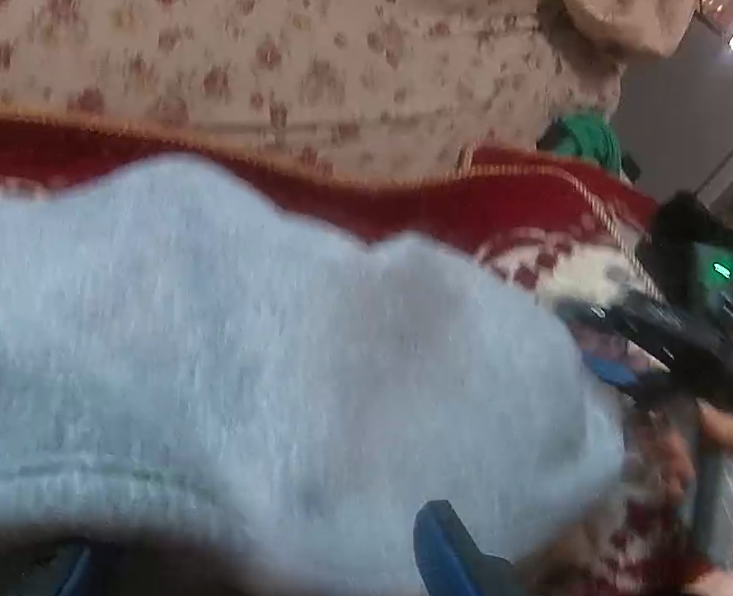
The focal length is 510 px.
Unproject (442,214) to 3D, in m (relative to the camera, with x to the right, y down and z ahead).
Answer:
(0.088, -0.095, 0.568)

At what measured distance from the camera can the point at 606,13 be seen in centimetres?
58.7

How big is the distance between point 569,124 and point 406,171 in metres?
0.33

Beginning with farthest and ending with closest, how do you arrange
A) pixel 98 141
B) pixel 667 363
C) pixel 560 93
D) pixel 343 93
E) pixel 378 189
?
pixel 560 93 → pixel 378 189 → pixel 343 93 → pixel 98 141 → pixel 667 363

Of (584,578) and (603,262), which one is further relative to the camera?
(603,262)

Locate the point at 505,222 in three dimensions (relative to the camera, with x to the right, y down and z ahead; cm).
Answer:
(16.0, -8.7, 55.9)

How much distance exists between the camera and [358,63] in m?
0.51

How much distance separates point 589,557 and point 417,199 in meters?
0.41

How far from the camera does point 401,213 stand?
56.4 cm

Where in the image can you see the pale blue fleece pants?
(26, 356)

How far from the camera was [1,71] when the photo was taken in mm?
310

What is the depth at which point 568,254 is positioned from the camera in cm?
53.2

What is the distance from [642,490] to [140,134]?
0.52 metres

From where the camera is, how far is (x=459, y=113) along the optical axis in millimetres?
599

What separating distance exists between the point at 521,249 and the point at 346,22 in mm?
309

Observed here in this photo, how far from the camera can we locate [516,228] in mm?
555

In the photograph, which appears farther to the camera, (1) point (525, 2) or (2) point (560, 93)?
(2) point (560, 93)

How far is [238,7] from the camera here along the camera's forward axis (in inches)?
16.53
